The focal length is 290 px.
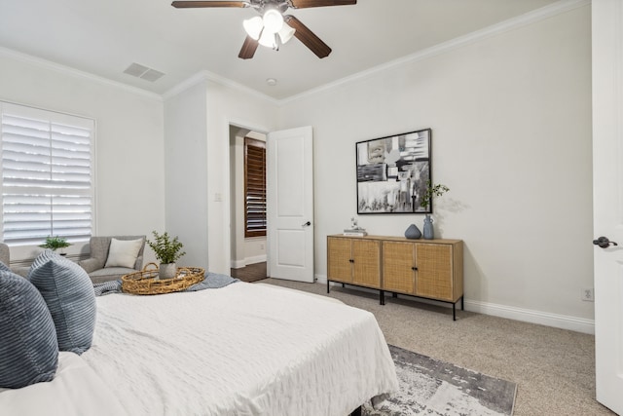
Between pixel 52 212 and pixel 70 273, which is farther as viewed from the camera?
pixel 52 212

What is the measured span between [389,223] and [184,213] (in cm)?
280

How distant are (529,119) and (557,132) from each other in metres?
0.25

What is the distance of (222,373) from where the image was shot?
0.89 meters

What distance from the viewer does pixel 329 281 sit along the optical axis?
12.5 feet

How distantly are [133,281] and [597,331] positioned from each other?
2691mm

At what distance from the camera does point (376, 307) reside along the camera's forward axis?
3.24 metres

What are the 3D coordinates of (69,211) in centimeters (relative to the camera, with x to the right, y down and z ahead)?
(-298, 5, 362)

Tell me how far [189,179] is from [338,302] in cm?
304

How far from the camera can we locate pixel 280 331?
1.17 metres

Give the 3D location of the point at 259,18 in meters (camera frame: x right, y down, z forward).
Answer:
(-0.38, -1.38, 2.14)

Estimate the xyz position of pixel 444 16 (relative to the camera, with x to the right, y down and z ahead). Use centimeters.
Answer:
(125, -180, 276)

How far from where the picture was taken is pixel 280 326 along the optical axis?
1.22m

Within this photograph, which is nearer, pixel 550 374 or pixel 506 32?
pixel 550 374

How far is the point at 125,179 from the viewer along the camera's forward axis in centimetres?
411

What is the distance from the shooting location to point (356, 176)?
3922 mm

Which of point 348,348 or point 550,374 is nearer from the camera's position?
point 348,348

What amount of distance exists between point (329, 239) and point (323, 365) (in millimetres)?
2692

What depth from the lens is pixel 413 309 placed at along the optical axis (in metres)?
3.17

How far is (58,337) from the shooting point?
3.26 ft

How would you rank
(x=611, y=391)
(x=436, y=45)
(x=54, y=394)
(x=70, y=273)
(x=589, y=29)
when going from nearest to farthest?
(x=54, y=394)
(x=70, y=273)
(x=611, y=391)
(x=589, y=29)
(x=436, y=45)

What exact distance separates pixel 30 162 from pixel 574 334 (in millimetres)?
5714

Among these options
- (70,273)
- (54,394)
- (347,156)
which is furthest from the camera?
(347,156)
